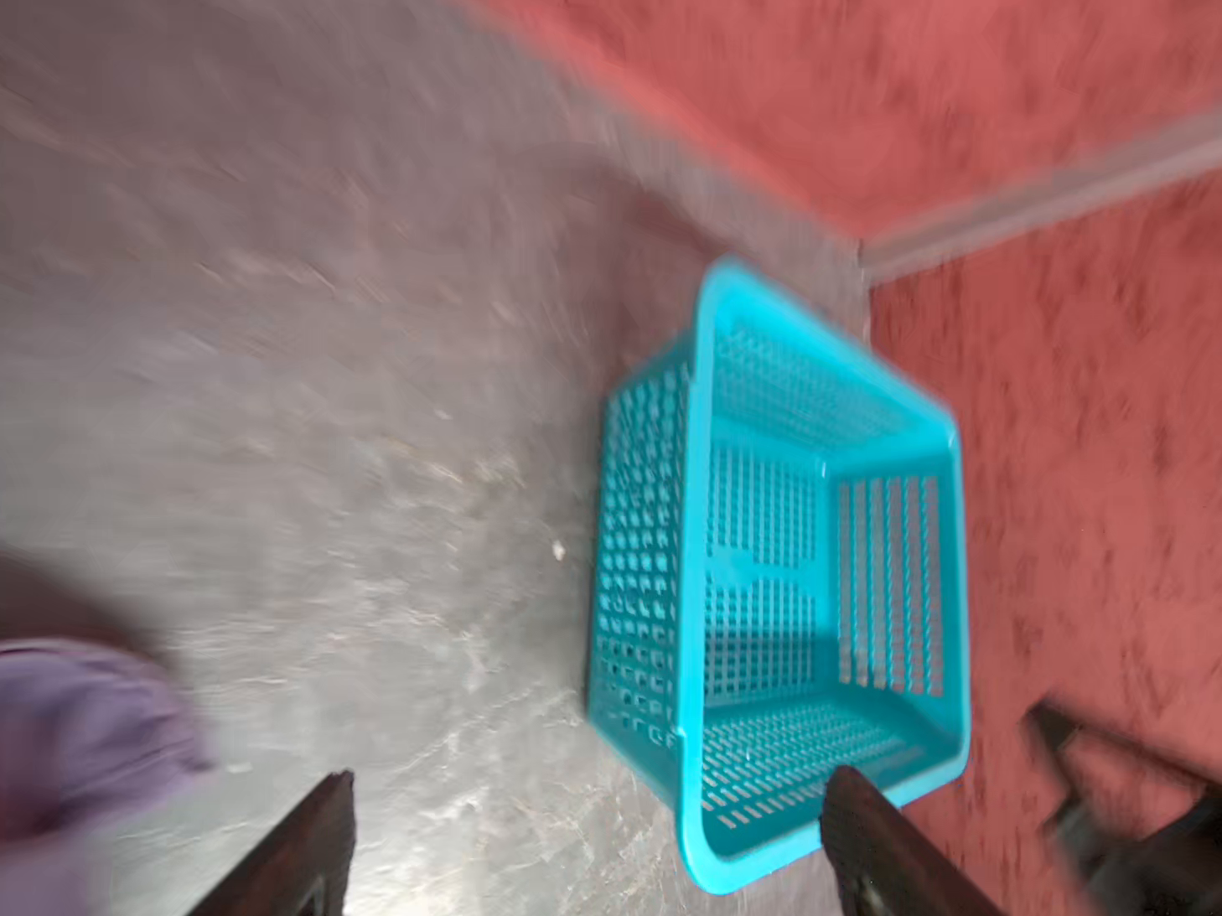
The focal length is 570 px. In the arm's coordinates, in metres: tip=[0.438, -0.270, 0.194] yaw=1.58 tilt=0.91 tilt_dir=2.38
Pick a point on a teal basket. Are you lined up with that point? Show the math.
Teal basket: pixel (783, 631)
Spot straight below the gripper: (290, 660)
Offset right in the image ≈ 0.373 m
Offset up in the image ≈ -0.018 m, ignoring height (the point only appears above the landing spot because of the viewpoint)
Image right, in the arm's axes = (cos(yaw), sin(yaw)) = (cos(1.58), sin(1.58)) = (-0.009, 1.000)
Image up, in the arm's axes = (-sin(yaw), cos(yaw)) = (-1.000, -0.009)
Move = offset right × image right + offset up × image up = 0.373 × (-0.009, 1.000) + (-0.018) × (-1.000, -0.009) = (0.015, 0.373) m
Goal = tip + move = (0.438, -0.270) + (0.015, 0.373) = (0.453, 0.103) m
Length of the move = √(0.015² + 0.373²) = 0.373 m
Lined up (within 0.02 m)? 0.373 ≥ 0.02, so no
